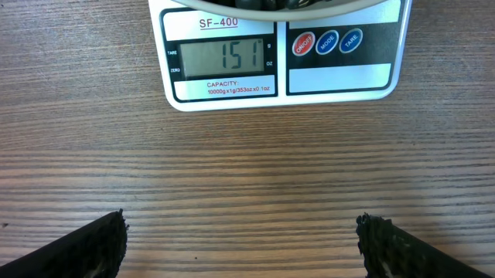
approx. length of the display (mm) = 50
measured depth of the display (mm) = 155
the display breadth (mm) = 19
the scale depth value (mm) = 157
